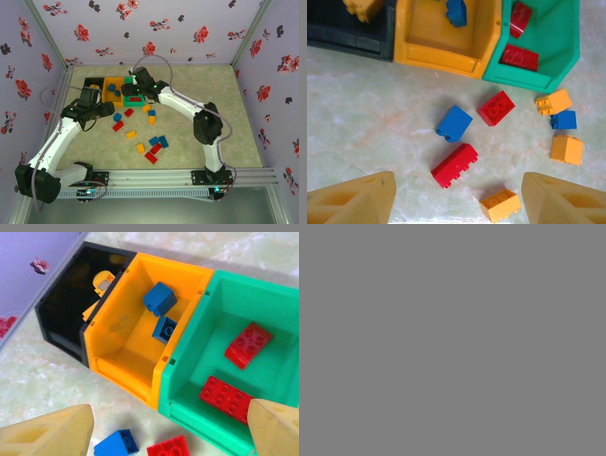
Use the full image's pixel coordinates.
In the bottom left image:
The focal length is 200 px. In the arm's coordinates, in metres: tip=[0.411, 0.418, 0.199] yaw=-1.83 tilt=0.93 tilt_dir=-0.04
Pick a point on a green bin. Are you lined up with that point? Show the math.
Green bin: at (288, 307)
Where the gripper would land if it went straight down: (207, 422)
Offset right in the picture ~ 0.104 m
Offset up in the picture ~ 0.111 m
Picture right, in the arm's axes = (cos(yaw), sin(yaw)) = (cos(-1.83), sin(-1.83)) = (-0.256, -0.967)
Picture up, in the arm's axes = (-sin(yaw), cos(yaw)) = (0.967, -0.256)
Move = offset right * picture right + offset up * picture up = 0.104 * (-0.256, -0.967) + 0.111 * (0.967, -0.256) = (0.081, -0.129) m
Goal = tip + move = (0.411, 0.418) + (0.081, -0.129) = (0.492, 0.289) m
Length of the move = sqrt(0.081**2 + (-0.129)**2) = 0.152 m
Lined up (within 0.02 m)? 0.152 >= 0.02, so no
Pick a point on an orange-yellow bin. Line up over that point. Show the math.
Orange-yellow bin: at (123, 348)
Where the gripper would land if it went straight down: (207, 422)
Offset right in the picture ~ -0.125 m
Offset up in the picture ~ 0.116 m
Picture right, in the arm's axes = (cos(yaw), sin(yaw)) = (cos(-1.83), sin(-1.83)) = (-0.256, -0.967)
Picture up, in the arm's axes = (-sin(yaw), cos(yaw)) = (0.967, -0.256)
Move = offset right * picture right + offset up * picture up = -0.125 * (-0.256, -0.967) + 0.116 * (0.967, -0.256) = (0.144, 0.091) m
Goal = tip + move = (0.411, 0.418) + (0.144, 0.091) = (0.555, 0.509) m
Length of the move = sqrt(0.144**2 + 0.091**2) = 0.170 m
Lined up to begin with (within 0.02 m)? 0.170 >= 0.02, so no
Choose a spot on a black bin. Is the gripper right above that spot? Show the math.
Black bin: at (62, 311)
Where the gripper would land if it went straight down: (207, 422)
Offset right in the picture ~ -0.230 m
Offset up in the picture ~ 0.183 m
Picture right, in the arm's axes = (cos(yaw), sin(yaw)) = (cos(-1.83), sin(-1.83)) = (-0.256, -0.967)
Picture up, in the arm's axes = (-sin(yaw), cos(yaw)) = (0.967, -0.256)
Move = offset right * picture right + offset up * picture up = -0.230 * (-0.256, -0.967) + 0.183 * (0.967, -0.256) = (0.236, 0.176) m
Goal = tip + move = (0.411, 0.418) + (0.236, 0.176) = (0.647, 0.594) m
Length of the move = sqrt(0.236**2 + 0.176**2) = 0.294 m
Lined up (within 0.02 m)? 0.294 >= 0.02, so no
